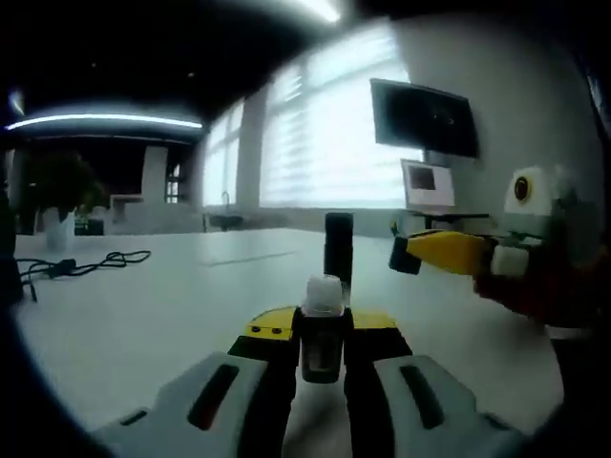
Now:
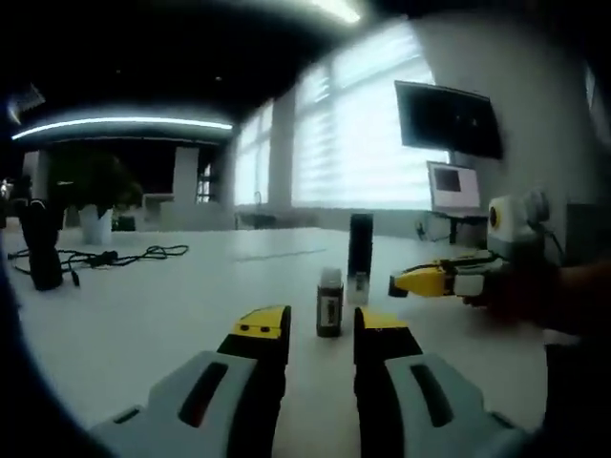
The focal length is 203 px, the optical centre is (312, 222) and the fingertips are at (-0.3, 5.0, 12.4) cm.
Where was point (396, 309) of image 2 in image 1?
[384, 310]
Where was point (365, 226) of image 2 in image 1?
[345, 226]
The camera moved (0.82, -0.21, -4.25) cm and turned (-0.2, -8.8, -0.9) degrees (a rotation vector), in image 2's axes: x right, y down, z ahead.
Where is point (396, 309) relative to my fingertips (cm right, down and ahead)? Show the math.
Same point in image 1: (384, 310)
Lens distortion: significant, but it mostly cancels in the depth
Corrected for the turn = (384, 310) rotated by (0.2, 8.8, 0.9) degrees = (420, 317)
Disparity in x = 420 - 396 = 24 px
Pixels from centre = 420 - 312 = 108 px
Depth = (focal length · move right - pixels from centre · move ahead) / disparity = (203 · 0.82 - 108 · (-4.25)) / 24 = (166.46 - (-459)) / 24 = 625.46 / 24 = 26.1 cm
Right of the camera ≈ 12.3 cm
Down from the camera ≈ 12.8 cm
Offset = (right, down, depth) - fingertips = (12.3, 12.8, 26.1) - (-0.3, 5.0, 12.4) = (12.6, 7.8, 13.7) cm
Between the fingers? no
